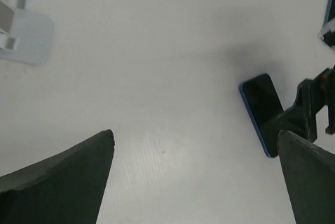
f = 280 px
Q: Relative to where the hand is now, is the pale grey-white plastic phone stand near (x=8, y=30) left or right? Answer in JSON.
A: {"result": "left"}
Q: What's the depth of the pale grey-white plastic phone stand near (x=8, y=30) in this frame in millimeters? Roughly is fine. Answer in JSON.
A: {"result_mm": 307}
